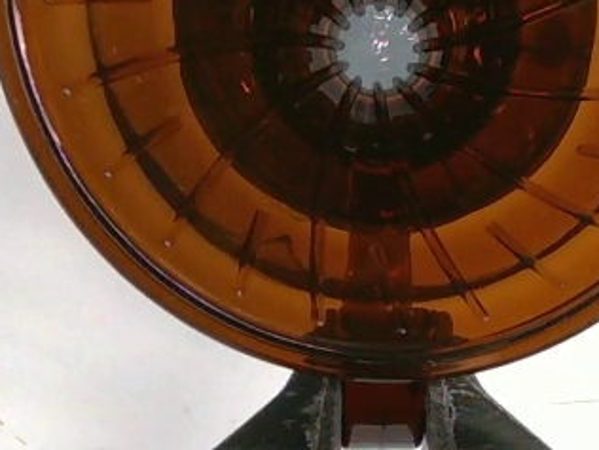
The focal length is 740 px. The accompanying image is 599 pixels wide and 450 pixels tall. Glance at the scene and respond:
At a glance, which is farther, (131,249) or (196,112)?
(196,112)

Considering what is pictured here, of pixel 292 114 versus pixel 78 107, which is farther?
pixel 292 114

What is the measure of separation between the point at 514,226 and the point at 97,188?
0.07 meters

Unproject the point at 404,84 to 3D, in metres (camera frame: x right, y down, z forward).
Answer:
(0.026, -0.034, 0.180)

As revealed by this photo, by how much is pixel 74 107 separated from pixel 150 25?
0.105ft

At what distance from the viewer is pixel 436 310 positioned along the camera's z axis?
117mm

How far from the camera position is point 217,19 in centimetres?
15.7

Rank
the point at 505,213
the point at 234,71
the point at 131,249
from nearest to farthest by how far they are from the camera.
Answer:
the point at 131,249 → the point at 505,213 → the point at 234,71

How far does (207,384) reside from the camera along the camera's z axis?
0.29 meters

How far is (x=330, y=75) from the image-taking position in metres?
0.18

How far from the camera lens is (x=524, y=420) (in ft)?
0.92

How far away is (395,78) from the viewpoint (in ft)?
0.59

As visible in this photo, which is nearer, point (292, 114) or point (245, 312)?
point (245, 312)

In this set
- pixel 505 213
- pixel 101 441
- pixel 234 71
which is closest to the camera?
pixel 505 213

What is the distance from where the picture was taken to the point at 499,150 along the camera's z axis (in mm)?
153

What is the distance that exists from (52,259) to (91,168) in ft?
0.64

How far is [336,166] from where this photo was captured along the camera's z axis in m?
0.17

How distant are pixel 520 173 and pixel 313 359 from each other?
62mm

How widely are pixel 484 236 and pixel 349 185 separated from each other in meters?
0.04

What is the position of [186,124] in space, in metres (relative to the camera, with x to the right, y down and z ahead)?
(-0.020, -0.018, 0.141)

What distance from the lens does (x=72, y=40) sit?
4.59 inches

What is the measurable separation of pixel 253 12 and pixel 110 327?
0.17m

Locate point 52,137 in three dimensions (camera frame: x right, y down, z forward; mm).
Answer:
(-33, -12, 107)
